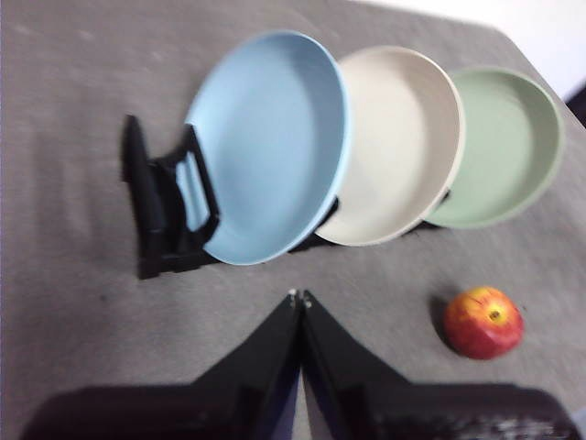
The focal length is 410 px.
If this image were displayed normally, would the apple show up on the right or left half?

right

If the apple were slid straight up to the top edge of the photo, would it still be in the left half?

no

